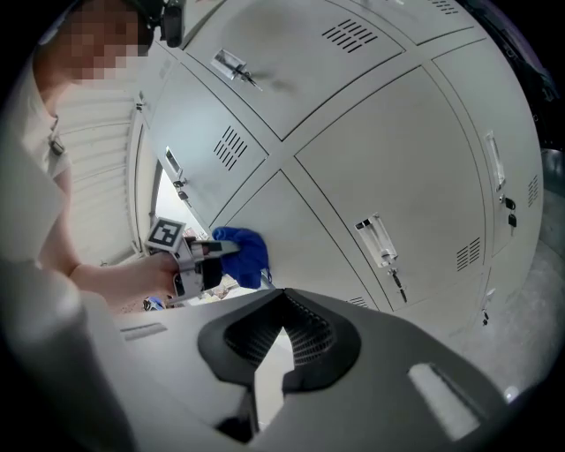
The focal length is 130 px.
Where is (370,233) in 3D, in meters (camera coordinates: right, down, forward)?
(0.139, 0.015, 0.193)

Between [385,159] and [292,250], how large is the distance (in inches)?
8.58

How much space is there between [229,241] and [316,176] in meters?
0.214

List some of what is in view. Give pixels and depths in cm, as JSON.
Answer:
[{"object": "cloth", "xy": [248, 251], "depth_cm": 28.0}]

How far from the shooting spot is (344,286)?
9.99 inches

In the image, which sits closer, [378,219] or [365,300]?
[378,219]

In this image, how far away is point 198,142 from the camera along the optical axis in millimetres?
235

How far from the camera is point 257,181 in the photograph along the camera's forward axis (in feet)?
0.744

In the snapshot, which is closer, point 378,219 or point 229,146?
point 378,219

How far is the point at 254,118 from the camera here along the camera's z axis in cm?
18.1

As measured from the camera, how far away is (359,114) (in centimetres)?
13.2

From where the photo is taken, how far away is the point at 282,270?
0.296m

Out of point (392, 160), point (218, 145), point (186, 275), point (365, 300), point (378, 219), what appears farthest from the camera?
point (365, 300)

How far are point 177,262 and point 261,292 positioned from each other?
19.7 cm

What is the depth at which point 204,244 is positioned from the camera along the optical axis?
0.239 metres

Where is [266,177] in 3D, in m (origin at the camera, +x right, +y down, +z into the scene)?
(-0.031, -0.079, 0.219)

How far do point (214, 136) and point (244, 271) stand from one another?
0.947 feet

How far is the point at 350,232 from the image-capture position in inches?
8.07
